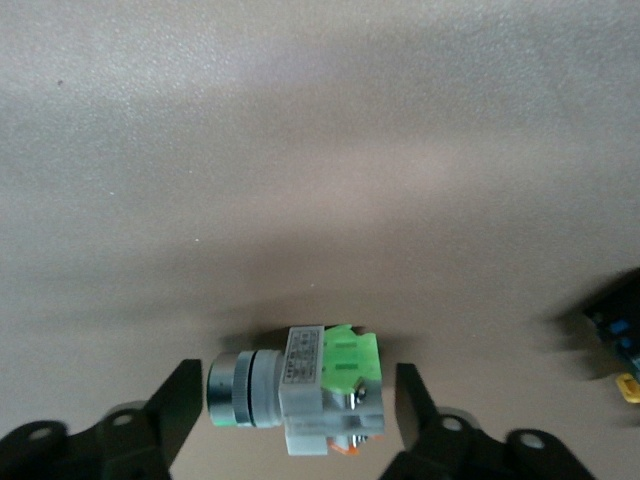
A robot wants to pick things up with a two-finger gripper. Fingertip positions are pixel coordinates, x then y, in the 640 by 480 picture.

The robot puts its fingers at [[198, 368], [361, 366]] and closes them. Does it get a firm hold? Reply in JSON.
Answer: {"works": false, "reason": "finger_hits_object"}

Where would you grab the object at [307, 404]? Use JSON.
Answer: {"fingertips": [[193, 357], [406, 367]]}

